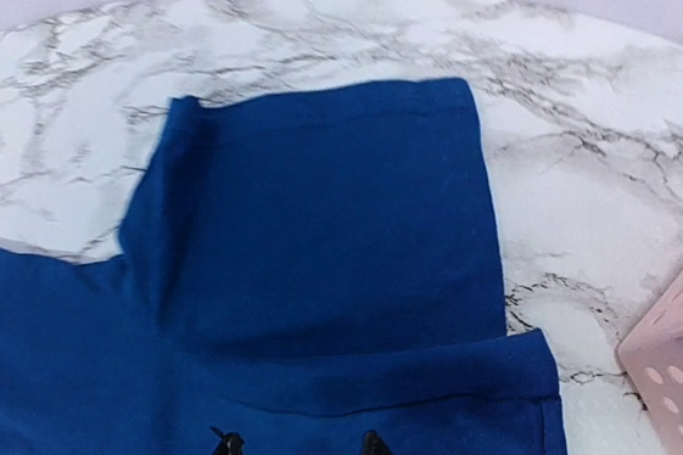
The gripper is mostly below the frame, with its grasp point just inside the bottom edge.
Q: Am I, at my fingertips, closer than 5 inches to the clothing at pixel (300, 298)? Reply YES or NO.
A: YES.
